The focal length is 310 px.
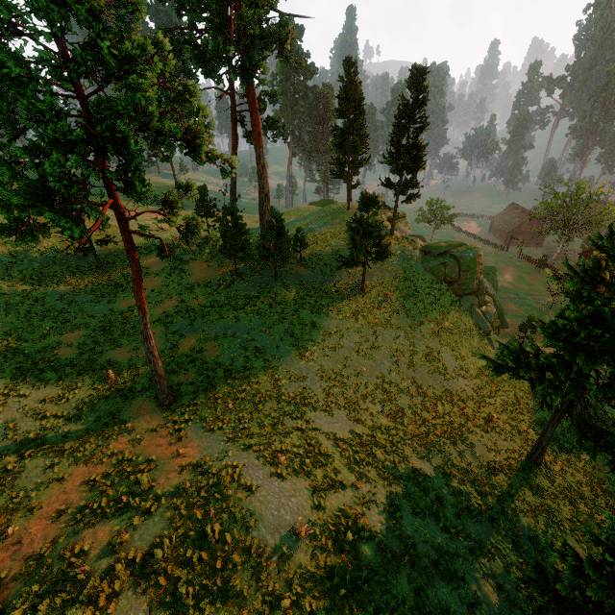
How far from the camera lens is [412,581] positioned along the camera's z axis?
10344 mm

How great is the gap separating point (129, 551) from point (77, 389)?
12.0 m

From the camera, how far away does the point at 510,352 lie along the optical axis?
16.1 meters

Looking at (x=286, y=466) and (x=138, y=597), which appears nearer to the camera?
(x=138, y=597)

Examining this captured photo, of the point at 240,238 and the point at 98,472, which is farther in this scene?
the point at 240,238

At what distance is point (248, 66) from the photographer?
21.3m

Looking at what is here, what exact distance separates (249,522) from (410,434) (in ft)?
37.6

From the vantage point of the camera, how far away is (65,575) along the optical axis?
8.34m

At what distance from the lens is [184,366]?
20.4 metres

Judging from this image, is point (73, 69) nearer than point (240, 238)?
Yes

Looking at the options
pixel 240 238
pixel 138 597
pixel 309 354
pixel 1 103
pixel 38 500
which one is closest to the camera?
pixel 138 597

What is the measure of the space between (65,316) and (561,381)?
32739 mm

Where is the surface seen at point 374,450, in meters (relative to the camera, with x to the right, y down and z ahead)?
(3.40, 7.26, 15.64)

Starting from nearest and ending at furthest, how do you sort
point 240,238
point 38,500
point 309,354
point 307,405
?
point 38,500 → point 307,405 → point 309,354 → point 240,238

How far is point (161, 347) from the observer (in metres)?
21.7

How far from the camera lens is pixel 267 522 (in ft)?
34.0

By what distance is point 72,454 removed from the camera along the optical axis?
14.6 meters

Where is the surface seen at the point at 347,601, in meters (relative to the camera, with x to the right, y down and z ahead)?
(1.19, 8.77, 9.19)

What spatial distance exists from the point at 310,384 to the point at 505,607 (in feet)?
41.5

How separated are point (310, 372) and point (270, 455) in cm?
772

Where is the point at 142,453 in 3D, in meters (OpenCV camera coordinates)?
(-7.86, 6.95, 14.67)

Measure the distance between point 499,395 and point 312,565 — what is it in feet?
79.2

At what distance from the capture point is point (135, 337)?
22.5 m
